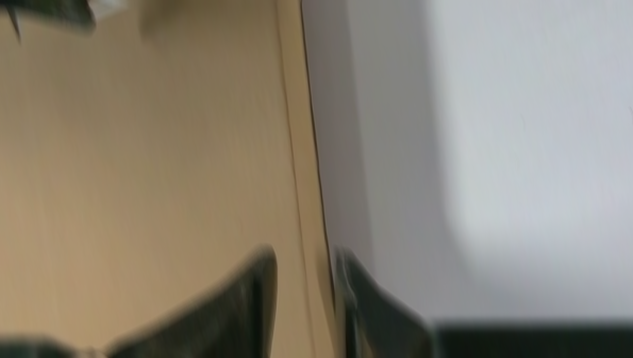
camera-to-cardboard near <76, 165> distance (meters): 0.268
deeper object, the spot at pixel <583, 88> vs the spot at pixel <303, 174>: spot at pixel <303, 174>
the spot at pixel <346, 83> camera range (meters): 0.190
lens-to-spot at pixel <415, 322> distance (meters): 0.084
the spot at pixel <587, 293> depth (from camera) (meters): 0.153
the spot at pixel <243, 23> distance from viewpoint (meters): 0.212
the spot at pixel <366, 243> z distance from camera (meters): 0.189
